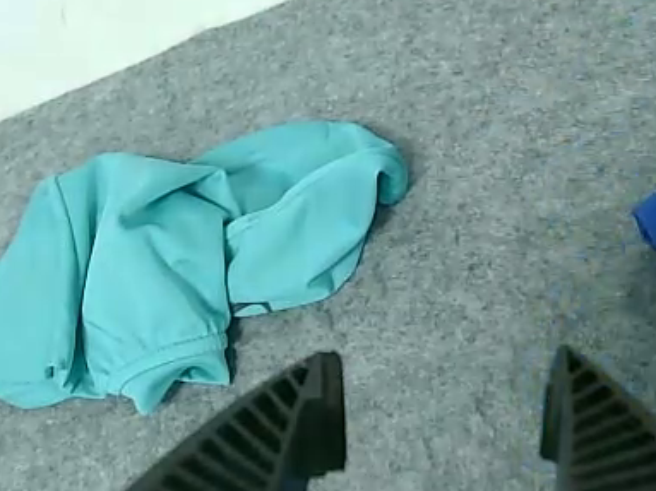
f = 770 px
distance camera to the crumpled teal shirt located at (172, 262): 37.2 cm.
pixel (257, 358) distance from lens: 38.6 cm.
camera depth of pixel (16, 242): 44.6 cm.
